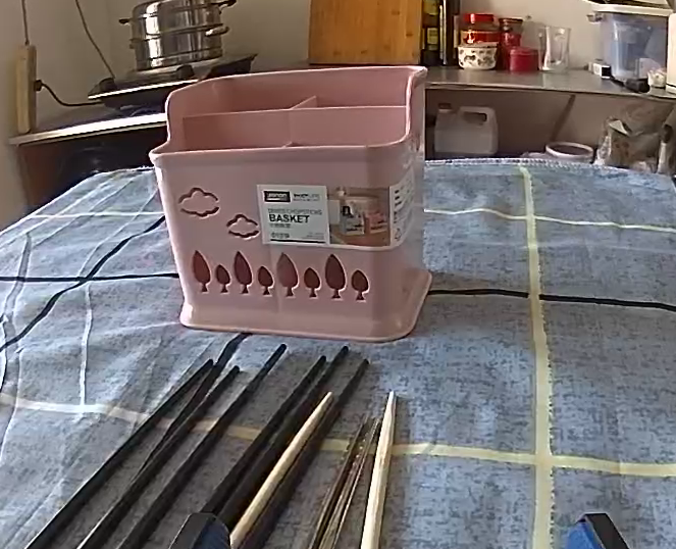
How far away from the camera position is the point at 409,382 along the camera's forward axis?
0.994 ft

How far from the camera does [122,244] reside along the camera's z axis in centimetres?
51.9

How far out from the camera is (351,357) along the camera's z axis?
0.330m

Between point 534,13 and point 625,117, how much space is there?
15.93 inches

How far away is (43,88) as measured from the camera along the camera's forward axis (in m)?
1.573

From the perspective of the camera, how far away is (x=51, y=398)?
0.319 m

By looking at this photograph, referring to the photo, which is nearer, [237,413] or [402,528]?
[402,528]

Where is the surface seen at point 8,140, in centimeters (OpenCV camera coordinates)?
(-87.2, -38.0, 148.1)

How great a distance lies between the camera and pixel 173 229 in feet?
1.196

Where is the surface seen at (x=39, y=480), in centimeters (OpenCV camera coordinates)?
(-14.2, 9.0, 25.8)

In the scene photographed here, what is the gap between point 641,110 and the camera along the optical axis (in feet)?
4.424

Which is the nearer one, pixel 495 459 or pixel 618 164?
pixel 495 459

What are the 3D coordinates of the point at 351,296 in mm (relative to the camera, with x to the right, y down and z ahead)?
(7, 12, 349)

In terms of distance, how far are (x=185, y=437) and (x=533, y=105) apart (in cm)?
155.6

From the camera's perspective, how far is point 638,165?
149.4 cm

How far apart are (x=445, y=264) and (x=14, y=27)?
1530mm

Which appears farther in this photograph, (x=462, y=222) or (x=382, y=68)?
(x=462, y=222)

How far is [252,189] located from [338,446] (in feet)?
0.482

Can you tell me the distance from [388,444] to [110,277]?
0.292 m

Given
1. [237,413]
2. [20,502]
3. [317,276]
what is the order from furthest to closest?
[317,276] → [237,413] → [20,502]

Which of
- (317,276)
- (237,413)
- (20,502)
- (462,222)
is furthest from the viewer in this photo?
(462,222)

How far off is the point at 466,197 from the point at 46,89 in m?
1.466

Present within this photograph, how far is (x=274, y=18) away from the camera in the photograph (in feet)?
5.647
